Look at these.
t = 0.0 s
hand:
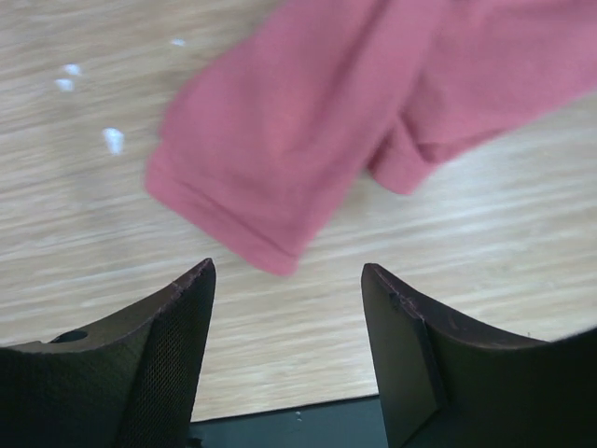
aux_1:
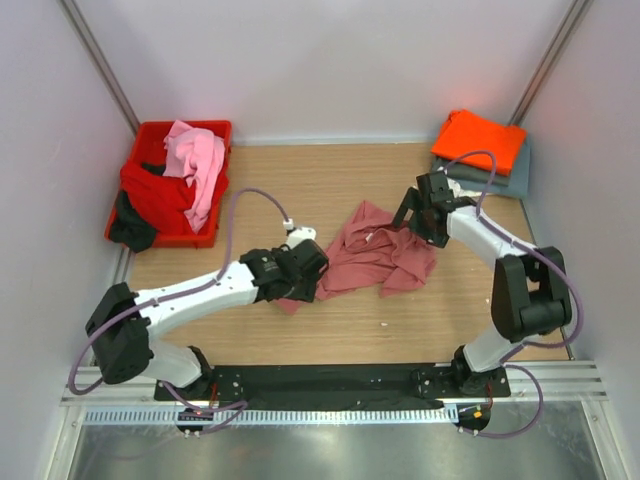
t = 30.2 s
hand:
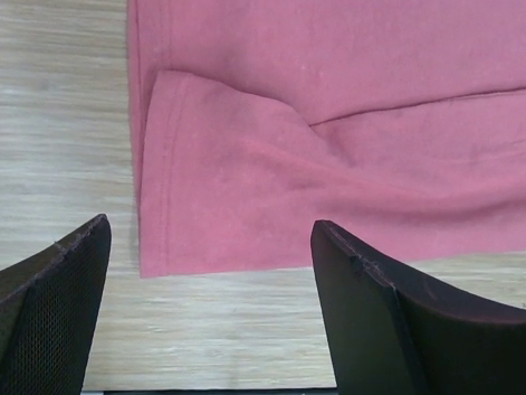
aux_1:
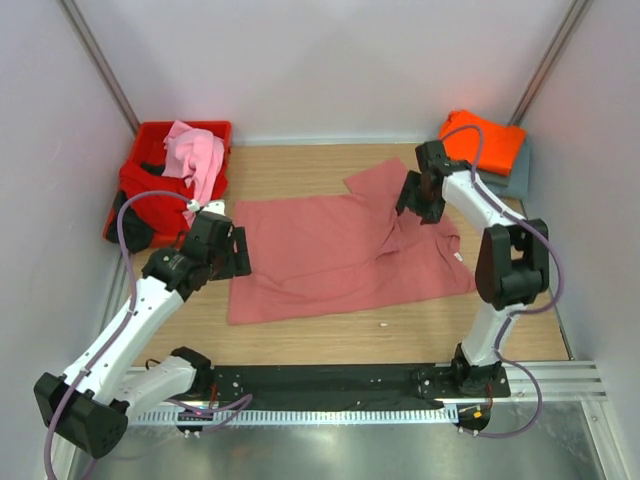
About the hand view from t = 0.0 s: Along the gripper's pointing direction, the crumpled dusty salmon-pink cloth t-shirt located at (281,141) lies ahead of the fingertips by 10.1 cm.
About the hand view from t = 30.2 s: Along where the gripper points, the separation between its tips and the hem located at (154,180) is 10.2 cm.
